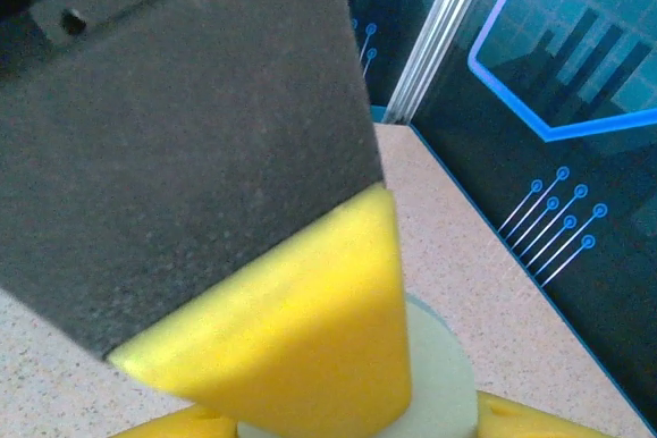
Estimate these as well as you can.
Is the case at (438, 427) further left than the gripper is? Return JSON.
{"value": false}

